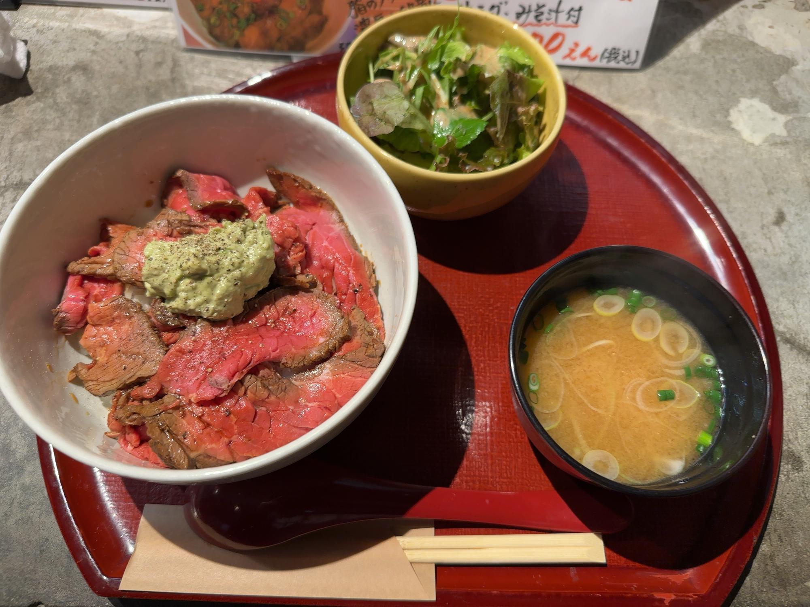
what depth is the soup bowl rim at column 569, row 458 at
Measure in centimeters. Approximately 22.6 cm.
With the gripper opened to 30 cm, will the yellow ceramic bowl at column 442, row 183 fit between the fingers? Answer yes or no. Yes.
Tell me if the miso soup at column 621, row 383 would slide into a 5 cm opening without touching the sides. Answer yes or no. No.
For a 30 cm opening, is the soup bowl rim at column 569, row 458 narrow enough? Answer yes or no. Yes.
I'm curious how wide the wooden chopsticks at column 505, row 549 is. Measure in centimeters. Approximately 1.3 cm.
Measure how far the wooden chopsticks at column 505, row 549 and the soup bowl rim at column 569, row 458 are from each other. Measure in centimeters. Approximately 5.7 cm.
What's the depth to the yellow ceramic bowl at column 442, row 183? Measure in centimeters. Approximately 27.1 cm.
